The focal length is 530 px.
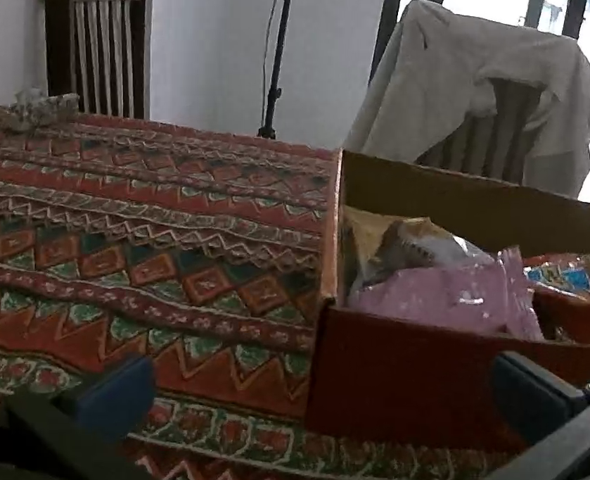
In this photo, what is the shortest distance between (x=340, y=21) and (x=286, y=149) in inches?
52.49

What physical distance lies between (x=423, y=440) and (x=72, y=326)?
0.189 m

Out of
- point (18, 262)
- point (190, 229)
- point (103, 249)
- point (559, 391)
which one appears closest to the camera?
point (559, 391)

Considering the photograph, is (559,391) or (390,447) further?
(390,447)

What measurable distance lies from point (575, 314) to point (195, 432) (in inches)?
8.39

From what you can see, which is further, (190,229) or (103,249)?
(190,229)

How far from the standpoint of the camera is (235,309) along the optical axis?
311 mm

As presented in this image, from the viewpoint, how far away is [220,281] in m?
0.337

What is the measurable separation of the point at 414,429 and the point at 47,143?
48.6 centimetres

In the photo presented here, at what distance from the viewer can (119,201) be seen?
0.421m

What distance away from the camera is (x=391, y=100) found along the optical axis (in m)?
1.137

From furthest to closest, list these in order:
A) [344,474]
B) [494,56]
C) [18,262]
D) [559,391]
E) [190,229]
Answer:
1. [494,56]
2. [190,229]
3. [18,262]
4. [344,474]
5. [559,391]

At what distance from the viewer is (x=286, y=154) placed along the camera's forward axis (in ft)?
1.995

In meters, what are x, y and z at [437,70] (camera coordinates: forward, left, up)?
(1.105, -0.315, 0.380)

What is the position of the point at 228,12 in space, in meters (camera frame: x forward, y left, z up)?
(1.754, 0.244, 0.811)

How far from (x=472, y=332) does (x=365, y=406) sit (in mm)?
57

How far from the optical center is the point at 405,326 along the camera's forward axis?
19.4 cm

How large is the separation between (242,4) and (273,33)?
0.205 metres

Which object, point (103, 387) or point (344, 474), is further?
point (344, 474)

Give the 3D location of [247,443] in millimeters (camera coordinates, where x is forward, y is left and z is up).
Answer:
(217, 21, -89)

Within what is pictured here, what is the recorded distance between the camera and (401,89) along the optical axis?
3.701 ft

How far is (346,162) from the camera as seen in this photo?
15.84 inches

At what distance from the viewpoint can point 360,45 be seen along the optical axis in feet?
5.925
